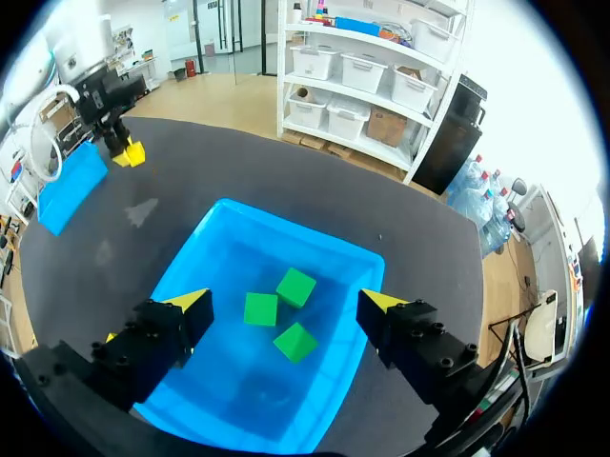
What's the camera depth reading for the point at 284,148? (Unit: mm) 357 millimeters
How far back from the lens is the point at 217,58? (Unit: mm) 2620 millimeters
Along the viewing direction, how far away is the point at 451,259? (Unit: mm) 243 millimeters
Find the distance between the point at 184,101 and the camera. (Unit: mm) 2112 millimeters
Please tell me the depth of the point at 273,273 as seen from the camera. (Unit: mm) 222 millimeters
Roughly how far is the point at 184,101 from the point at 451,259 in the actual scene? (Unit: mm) 3083 millimeters
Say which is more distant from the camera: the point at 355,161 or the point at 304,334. The point at 355,161
